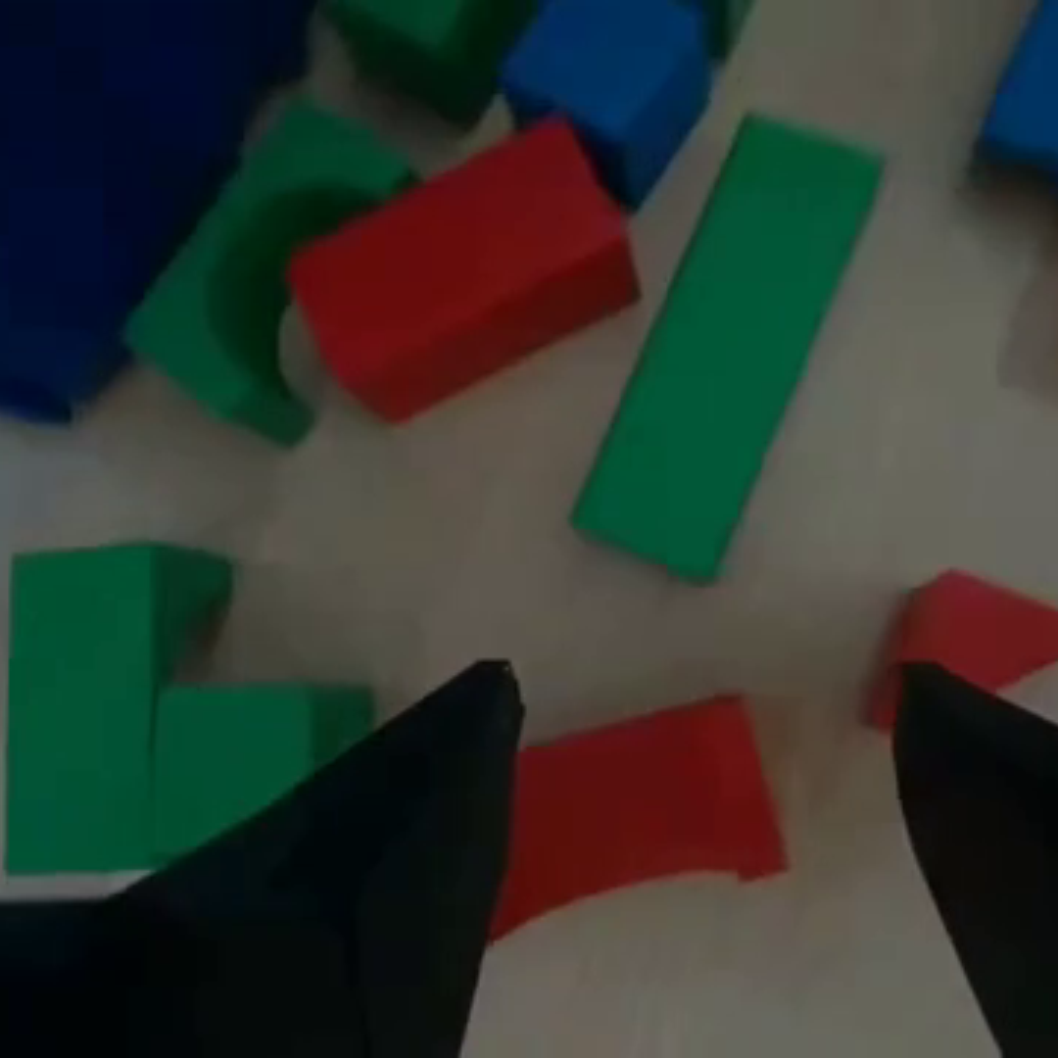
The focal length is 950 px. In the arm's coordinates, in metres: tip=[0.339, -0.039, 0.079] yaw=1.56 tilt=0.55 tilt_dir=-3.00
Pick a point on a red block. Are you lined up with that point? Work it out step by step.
Red block: pixel (636, 809)
Going straight down, the gripper lands at: (718, 712)
Error right in the image ~ -0.015 m
Error up in the image ~ -0.017 m
Image right, in the arm's axes = (cos(yaw), sin(yaw)) = (cos(1.56), sin(1.56)) = (0.011, 1.000)
Image up, in the arm's axes = (-sin(yaw), cos(yaw)) = (-1.000, 0.011)
Move = error right * image right + error up * image up = -0.015 * (0.011, 1.000) + (-0.017) * (-1.000, 0.011) = (0.017, -0.015) m
Goal = tip + move = (0.339, -0.039) + (0.017, -0.015) = (0.356, -0.054) m
Length of the move = sqrt(0.017**2 + (-0.015)**2) = 0.023 m
Lined up (within 0.02 m)? 0.023 >= 0.02, so no
